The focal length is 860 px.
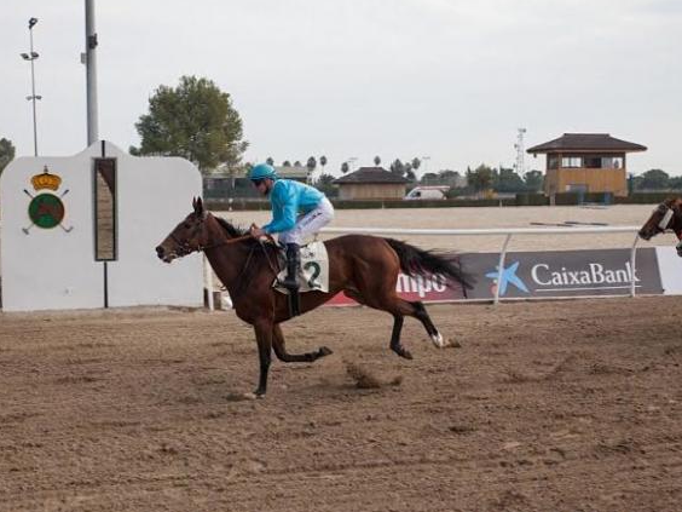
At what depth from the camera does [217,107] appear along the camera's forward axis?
63.6 m

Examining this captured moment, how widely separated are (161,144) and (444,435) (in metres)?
59.0

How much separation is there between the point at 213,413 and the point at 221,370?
1.69m

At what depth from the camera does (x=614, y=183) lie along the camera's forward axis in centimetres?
6113

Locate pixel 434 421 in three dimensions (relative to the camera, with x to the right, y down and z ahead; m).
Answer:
(0.67, 1.18, 6.10)

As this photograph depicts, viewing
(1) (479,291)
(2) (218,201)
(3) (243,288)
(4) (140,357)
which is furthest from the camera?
(2) (218,201)

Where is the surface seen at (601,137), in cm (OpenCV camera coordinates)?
(1973, -897, 6483)

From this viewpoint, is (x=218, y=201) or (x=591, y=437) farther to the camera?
(x=218, y=201)

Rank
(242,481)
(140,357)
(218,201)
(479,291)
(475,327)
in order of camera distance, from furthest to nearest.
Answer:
(218,201), (479,291), (475,327), (140,357), (242,481)

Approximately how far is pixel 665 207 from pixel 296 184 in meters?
5.17

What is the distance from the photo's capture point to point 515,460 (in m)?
5.20

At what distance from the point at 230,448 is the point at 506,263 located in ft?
25.7

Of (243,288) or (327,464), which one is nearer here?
(327,464)

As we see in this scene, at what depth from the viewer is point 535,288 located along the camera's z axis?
12596 millimetres

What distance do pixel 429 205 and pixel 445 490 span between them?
4296cm

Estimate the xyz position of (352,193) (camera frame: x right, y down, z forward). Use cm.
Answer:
(90, -490, 6710)

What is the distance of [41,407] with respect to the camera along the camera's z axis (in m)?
6.72

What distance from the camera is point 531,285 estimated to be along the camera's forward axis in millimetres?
12589

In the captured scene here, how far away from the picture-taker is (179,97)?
63661mm

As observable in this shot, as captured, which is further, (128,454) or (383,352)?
(383,352)

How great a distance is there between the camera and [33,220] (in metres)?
11.4

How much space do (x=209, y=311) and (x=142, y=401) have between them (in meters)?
4.76

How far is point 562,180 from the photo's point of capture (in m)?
60.5
